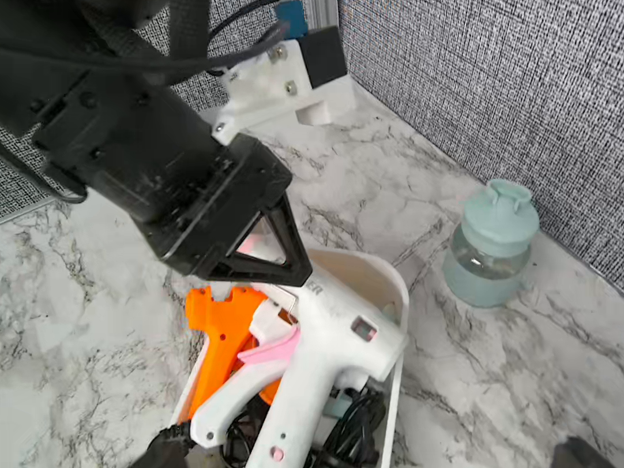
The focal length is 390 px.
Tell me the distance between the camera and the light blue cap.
351 mm
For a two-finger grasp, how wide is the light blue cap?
64 mm
